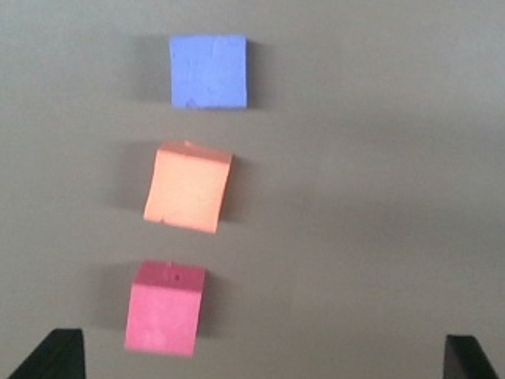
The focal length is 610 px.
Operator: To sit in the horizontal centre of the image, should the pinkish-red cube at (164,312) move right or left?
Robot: right
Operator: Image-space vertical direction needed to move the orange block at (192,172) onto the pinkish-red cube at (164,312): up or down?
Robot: down
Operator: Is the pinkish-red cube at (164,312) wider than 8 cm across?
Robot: no
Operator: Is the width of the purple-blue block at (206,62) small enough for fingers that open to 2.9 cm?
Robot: no
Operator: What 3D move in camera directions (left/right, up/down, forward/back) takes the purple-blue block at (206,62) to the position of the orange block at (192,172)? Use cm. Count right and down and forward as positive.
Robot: [-1.4, 9.1, 1.1]
